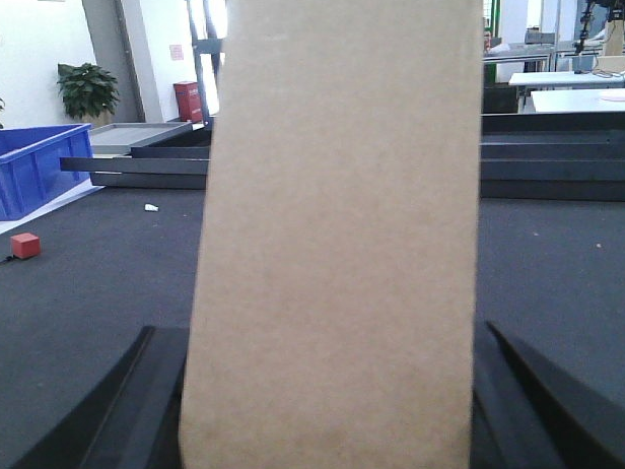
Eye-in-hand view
Find the blue plastic bin and give the pixel. -> 33,165
How far would I have to move to get from the spot at 509,282 to the spot at 474,390 in a straight line, in meters? Number only. -> 0.667
Depth reading at the spot at 466,111, in meters? Number only. -> 0.085
